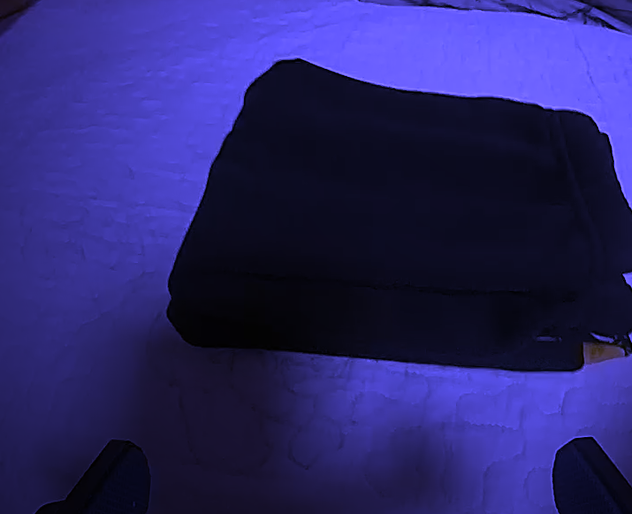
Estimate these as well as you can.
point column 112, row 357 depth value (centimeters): 23.7
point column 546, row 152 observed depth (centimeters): 21.6
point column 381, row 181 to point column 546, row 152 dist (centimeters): 7.5
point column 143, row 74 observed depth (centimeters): 41.8
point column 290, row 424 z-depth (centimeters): 21.0
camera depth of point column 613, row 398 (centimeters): 20.3
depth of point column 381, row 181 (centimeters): 20.7
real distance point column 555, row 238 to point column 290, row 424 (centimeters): 12.6
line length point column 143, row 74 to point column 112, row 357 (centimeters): 27.1
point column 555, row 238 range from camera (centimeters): 19.3
